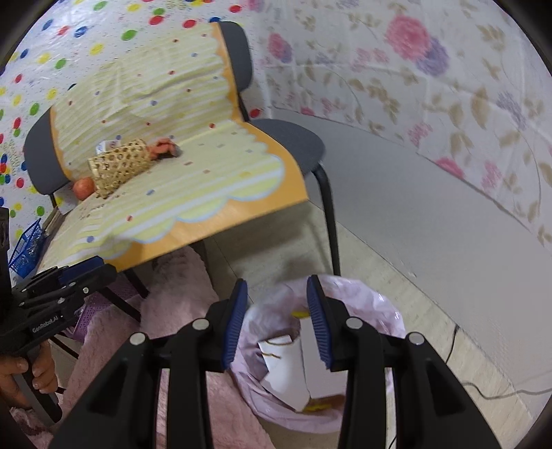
Q: Range to the point at (368, 126)? Reply in plain English.
A: 473 mm, roughly.
Q: What's the distance from my viewpoint to the point at (285, 408)? Reply in plain English.
A: Estimated at 245 mm.
Q: The point at (244, 78) to the point at (129, 138), how far? Reply in plain English.
A: Just about 359 mm.
Q: In this picture, how far from the camera is the point at (129, 138)? Reply in plain English.
A: Roughly 444 mm from the viewpoint.
